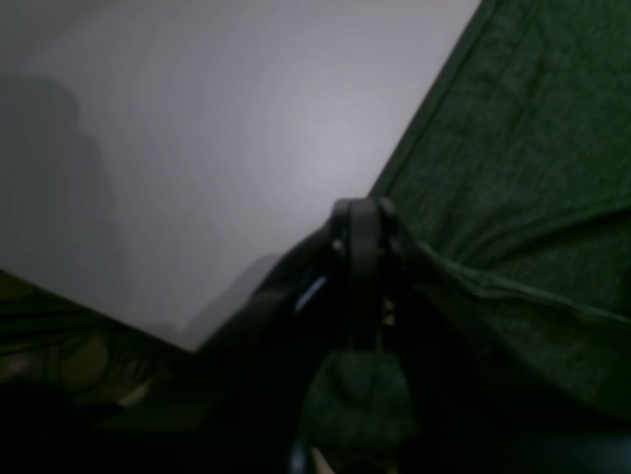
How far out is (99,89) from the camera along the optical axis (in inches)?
8.58

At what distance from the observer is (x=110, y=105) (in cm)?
21.5

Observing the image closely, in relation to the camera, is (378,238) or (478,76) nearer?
(378,238)

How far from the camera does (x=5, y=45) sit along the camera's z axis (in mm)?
233

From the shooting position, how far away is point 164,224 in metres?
0.197

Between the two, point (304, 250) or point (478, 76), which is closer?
point (304, 250)

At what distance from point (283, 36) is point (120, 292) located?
0.538 ft

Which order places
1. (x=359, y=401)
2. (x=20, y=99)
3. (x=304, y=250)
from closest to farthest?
(x=304, y=250)
(x=359, y=401)
(x=20, y=99)

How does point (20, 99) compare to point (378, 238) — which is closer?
point (378, 238)

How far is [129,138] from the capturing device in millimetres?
209

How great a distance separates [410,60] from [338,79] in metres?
0.041

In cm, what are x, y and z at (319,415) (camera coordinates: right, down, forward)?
(0.2, 8.3, 16.7)

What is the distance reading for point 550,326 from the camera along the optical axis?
161mm

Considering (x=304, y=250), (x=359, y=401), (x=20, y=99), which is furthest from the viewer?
(x=20, y=99)

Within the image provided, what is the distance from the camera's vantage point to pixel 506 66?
18.6 cm

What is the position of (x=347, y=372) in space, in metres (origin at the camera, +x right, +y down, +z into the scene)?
(0.015, 0.064, 0.168)

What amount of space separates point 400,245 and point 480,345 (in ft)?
0.121

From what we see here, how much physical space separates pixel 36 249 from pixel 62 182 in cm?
3.8

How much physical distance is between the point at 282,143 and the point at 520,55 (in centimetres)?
14.1

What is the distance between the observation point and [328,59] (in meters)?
0.201

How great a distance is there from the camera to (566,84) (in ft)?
0.592

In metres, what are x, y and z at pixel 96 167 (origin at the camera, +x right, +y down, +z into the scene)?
(-0.116, -0.037, 0.209)

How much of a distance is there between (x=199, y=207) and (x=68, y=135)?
87 millimetres
